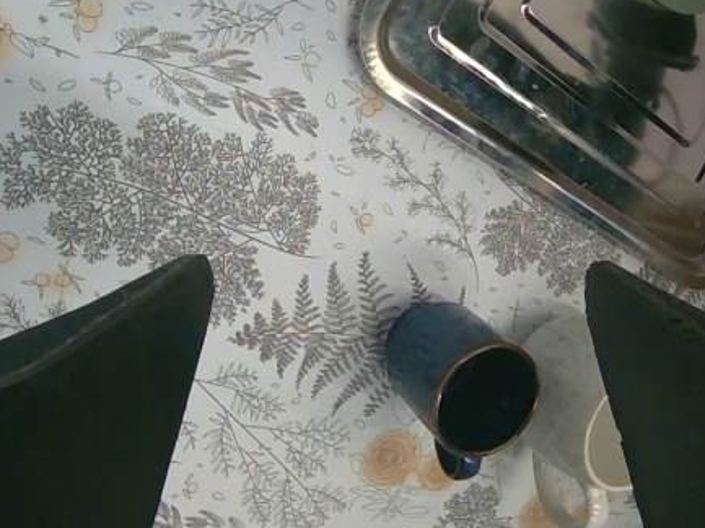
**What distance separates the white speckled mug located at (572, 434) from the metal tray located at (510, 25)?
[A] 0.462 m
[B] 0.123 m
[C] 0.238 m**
[C]

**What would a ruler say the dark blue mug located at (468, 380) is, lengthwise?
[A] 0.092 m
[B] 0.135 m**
[A]

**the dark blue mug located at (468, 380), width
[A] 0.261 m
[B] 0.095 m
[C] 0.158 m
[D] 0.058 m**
[D]

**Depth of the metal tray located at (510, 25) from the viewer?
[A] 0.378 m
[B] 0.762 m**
[A]

